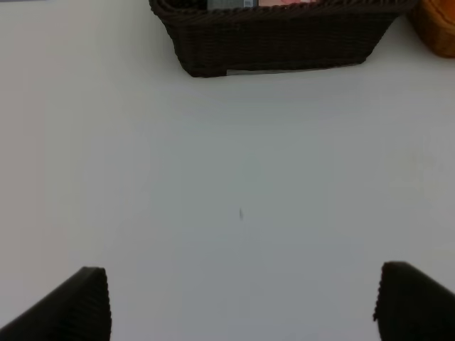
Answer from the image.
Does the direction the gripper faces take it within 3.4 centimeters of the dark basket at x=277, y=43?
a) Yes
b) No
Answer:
b) No
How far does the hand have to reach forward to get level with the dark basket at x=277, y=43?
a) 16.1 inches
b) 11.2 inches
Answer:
a) 16.1 inches
